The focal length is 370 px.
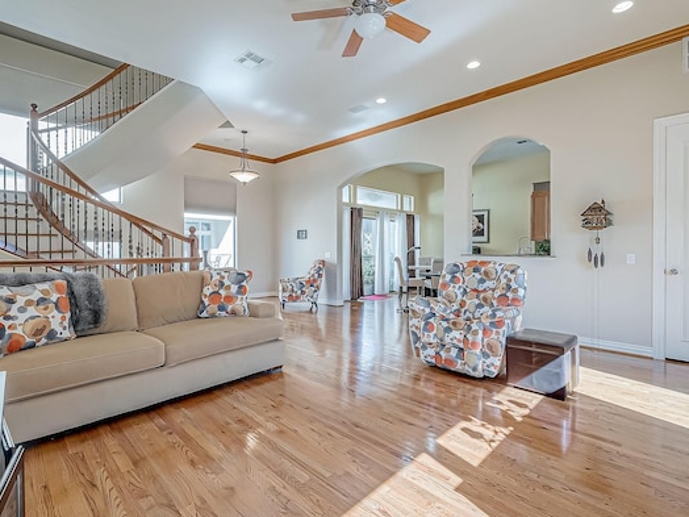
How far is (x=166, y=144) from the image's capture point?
5.75 metres

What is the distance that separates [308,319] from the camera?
613 centimetres

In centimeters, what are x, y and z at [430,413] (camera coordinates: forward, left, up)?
(265, -60, -110)

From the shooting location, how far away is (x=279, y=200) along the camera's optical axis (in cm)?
868

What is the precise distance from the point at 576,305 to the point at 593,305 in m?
0.16

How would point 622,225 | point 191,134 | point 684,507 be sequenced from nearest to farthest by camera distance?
point 684,507 → point 622,225 → point 191,134

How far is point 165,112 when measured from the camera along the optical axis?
520 cm

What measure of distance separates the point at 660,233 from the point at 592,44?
209cm

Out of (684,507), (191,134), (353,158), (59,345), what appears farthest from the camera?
(353,158)

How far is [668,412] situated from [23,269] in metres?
6.53

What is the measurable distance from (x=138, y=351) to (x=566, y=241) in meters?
4.67

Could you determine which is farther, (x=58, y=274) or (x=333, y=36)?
(x=333, y=36)

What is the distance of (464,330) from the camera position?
333 centimetres

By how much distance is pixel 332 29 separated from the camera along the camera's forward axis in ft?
11.6

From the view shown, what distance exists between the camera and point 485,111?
205 inches

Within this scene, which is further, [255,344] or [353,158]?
[353,158]

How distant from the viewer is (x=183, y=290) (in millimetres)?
3380

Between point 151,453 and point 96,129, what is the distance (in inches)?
279

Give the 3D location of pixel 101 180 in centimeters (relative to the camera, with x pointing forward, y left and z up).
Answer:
(587, 404, 129)

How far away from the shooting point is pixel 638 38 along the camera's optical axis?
13.1ft

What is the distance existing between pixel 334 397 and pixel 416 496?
3.89ft

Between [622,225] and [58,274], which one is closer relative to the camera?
[58,274]

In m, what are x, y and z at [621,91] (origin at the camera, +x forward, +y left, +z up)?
(4.23, -2.99, 1.82)
